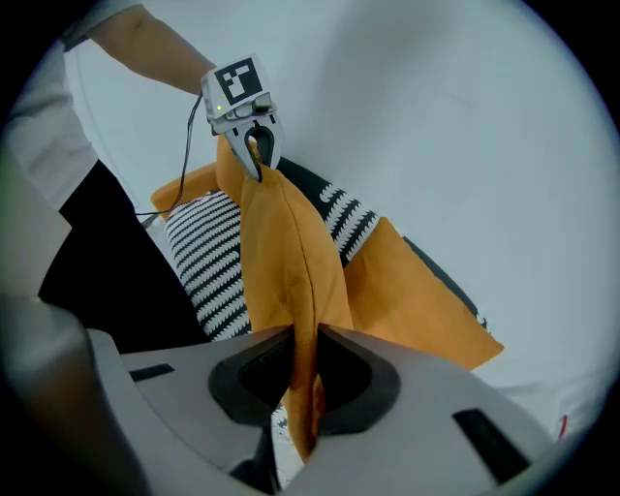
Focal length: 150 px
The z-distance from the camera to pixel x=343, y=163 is 45 centimeters.
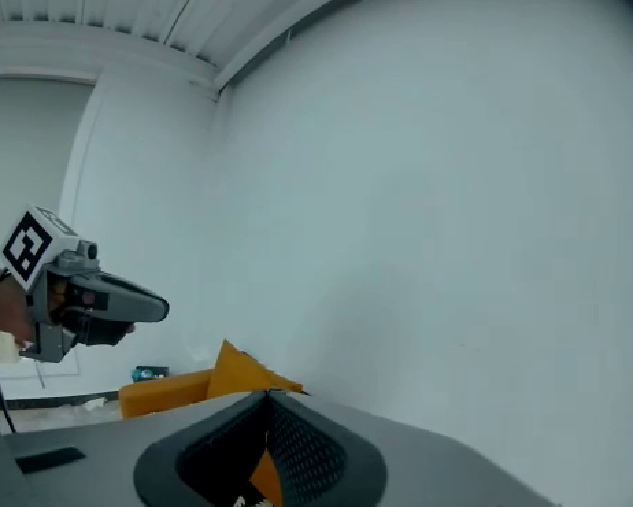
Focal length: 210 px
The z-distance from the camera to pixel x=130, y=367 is 100 centimeters.
